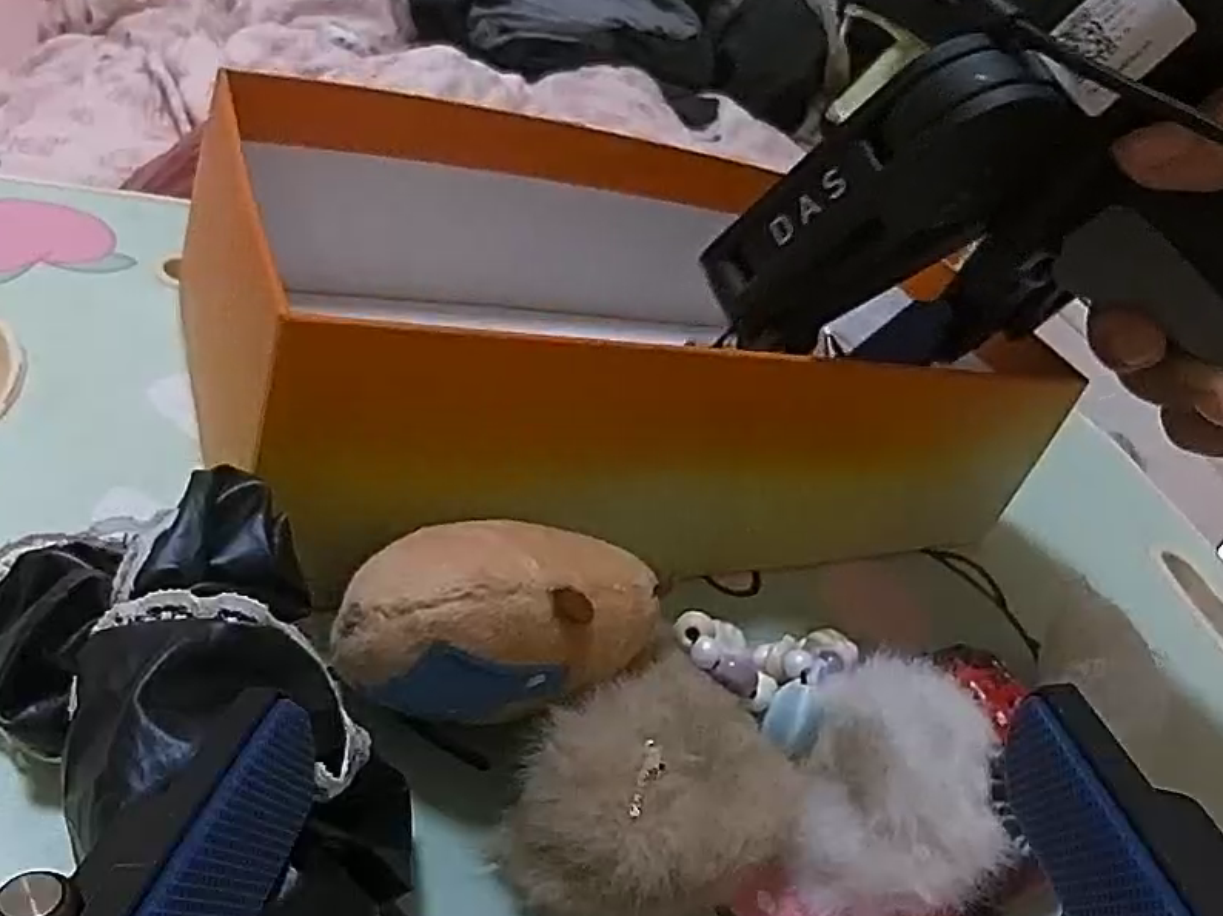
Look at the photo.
### Suppose I flip the picture like a mirror. Where does the white pompom located at (900, 815) land relative to the tan pompom located at (638, 815): right or left? Format: JSON
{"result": "left"}

### If the image were flipped only top to bottom, which side of the white pompom located at (900, 815) would the brown plush be on, left or right? Format: JSON
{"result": "left"}

